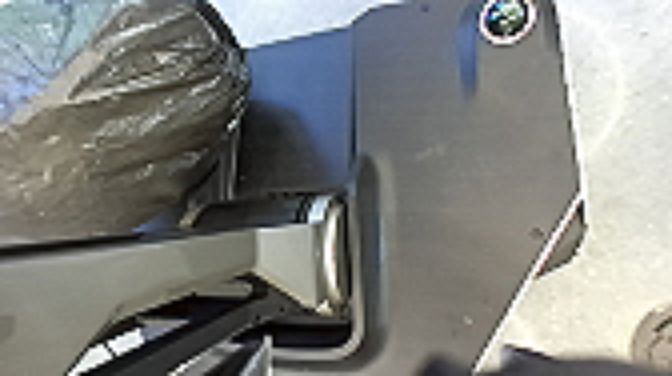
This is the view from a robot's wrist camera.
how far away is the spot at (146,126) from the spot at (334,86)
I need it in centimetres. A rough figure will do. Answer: 22 centimetres
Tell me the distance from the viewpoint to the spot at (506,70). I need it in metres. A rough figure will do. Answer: 0.39 metres
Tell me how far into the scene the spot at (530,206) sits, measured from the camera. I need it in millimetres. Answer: 369 millimetres
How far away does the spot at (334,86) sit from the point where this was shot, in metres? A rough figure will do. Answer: 0.45 metres
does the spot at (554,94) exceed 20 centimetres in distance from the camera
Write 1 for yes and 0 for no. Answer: 1
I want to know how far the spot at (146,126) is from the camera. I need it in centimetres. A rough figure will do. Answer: 31 centimetres
